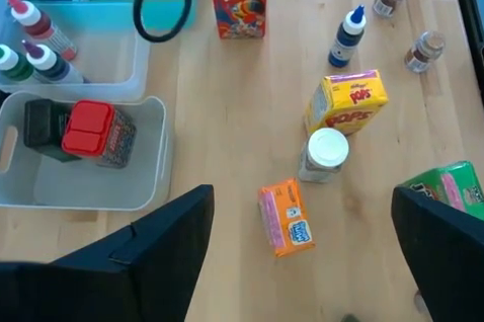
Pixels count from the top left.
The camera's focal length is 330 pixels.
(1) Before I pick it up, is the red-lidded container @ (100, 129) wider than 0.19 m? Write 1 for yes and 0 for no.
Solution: 0
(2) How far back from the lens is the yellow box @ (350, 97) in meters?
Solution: The distance from the camera to the yellow box @ (350, 97) is 0.359 m.
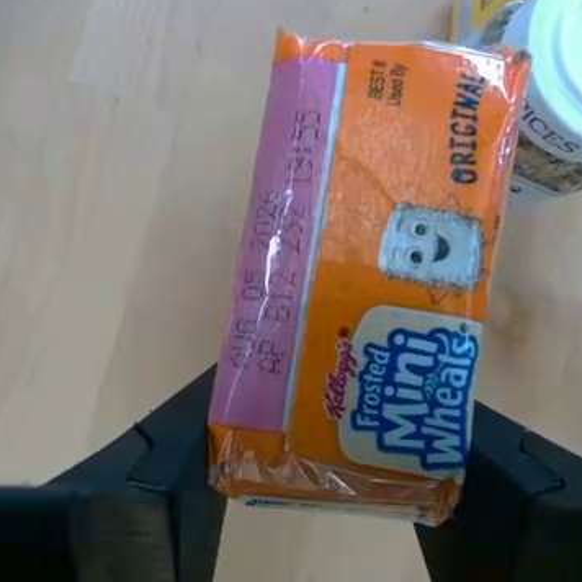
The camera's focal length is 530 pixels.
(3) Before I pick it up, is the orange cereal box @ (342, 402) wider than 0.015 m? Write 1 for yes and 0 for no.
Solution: 1
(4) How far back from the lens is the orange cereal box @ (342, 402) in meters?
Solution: The distance from the camera to the orange cereal box @ (342, 402) is 0.072 m.
